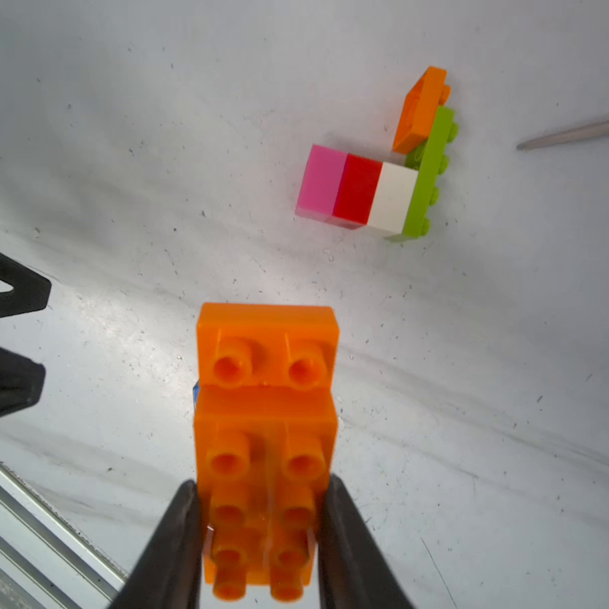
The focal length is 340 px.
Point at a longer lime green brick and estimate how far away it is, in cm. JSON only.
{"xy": [429, 169], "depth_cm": 18.1}
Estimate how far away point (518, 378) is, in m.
0.219
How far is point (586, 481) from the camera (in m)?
0.222
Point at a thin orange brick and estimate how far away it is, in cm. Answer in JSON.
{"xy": [419, 111], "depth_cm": 18.0}
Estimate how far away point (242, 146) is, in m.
0.215
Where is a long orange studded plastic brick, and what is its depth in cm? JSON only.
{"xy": [263, 423], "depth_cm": 7.5}
